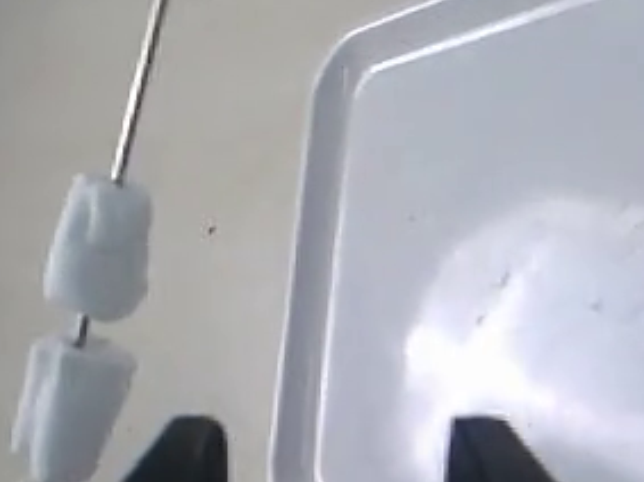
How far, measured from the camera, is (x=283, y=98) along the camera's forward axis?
0.474 meters

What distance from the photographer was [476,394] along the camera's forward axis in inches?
13.41

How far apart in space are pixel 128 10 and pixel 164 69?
0.077 meters

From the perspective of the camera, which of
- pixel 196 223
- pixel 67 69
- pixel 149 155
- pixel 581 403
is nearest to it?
pixel 581 403

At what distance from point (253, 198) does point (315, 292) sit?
74 mm

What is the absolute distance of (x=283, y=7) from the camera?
492mm

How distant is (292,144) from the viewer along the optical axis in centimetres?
46.1

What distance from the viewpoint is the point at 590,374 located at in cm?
30.8

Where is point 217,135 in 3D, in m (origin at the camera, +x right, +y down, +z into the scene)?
(-0.048, -0.049, 0.515)

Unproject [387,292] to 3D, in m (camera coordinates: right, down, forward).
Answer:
(0.023, 0.018, 0.387)

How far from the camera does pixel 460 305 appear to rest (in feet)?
1.166

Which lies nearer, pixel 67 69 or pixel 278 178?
pixel 278 178

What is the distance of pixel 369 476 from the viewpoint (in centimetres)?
37.3

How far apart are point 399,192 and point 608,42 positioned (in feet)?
0.315

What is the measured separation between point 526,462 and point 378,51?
32.6cm

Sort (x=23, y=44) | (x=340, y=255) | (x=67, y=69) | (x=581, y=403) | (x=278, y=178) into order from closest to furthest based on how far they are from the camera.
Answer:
(x=581, y=403) < (x=340, y=255) < (x=278, y=178) < (x=67, y=69) < (x=23, y=44)

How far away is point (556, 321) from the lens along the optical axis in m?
0.322

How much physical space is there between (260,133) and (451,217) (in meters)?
0.140

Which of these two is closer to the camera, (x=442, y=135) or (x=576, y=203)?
(x=576, y=203)

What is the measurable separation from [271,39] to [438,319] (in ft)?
0.608

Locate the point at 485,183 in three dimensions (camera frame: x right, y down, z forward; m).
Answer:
(0.053, -0.019, 0.358)

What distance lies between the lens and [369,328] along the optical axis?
0.391 m

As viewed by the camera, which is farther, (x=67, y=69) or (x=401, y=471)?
(x=67, y=69)
